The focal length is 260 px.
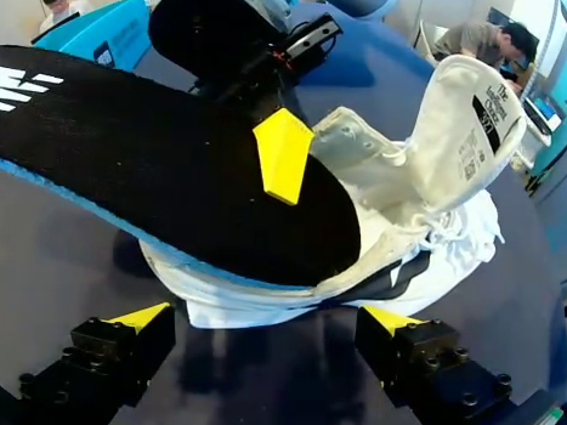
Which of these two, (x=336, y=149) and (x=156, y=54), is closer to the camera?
(x=336, y=149)

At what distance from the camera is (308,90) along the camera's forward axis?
0.337 m

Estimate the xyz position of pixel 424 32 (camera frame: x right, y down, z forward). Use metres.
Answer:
(1.035, -1.275, 1.292)

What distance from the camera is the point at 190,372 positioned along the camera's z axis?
0.156 meters

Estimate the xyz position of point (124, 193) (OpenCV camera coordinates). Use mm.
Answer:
(-47, -6, 66)

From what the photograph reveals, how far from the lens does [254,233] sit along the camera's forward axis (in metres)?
0.099

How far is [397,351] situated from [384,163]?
10.5 cm

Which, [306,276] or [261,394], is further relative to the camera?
[261,394]

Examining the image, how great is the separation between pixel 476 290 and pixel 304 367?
0.183m

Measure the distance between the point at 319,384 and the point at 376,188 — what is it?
0.476 feet

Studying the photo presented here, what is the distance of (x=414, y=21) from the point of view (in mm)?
1317

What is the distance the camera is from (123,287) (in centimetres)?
18.5

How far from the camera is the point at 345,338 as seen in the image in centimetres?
17.6

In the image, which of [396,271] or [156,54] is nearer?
[396,271]

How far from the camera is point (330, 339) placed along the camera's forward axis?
0.576 feet

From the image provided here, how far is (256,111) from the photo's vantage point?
0.418 feet

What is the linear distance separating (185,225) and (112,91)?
0.055 m

